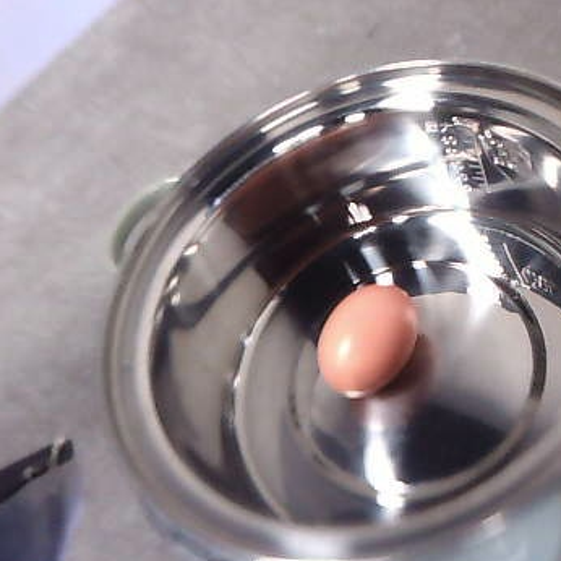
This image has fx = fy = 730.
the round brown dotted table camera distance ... Not in the image
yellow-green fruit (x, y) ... Not found
